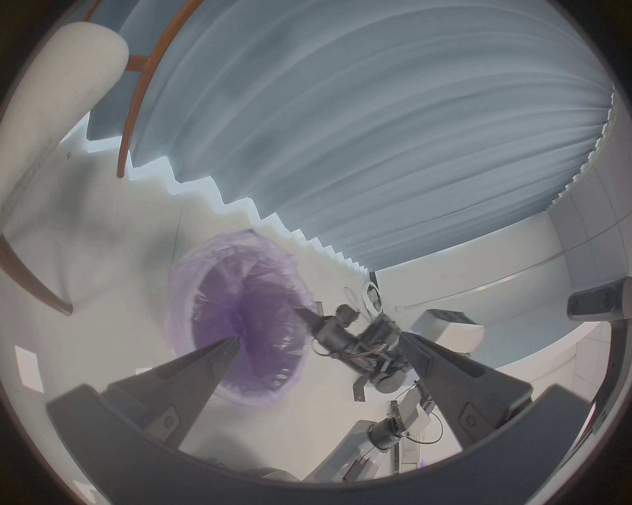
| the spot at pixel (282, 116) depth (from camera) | 0.414 m |
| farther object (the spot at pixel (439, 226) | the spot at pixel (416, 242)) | the spot at pixel (416, 242) |
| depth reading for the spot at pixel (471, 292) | 1.506 m |
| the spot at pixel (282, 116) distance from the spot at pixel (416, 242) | 1.445 m |
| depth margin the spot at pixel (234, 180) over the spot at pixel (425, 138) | 0.125 m |
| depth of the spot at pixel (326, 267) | 1.287 m |
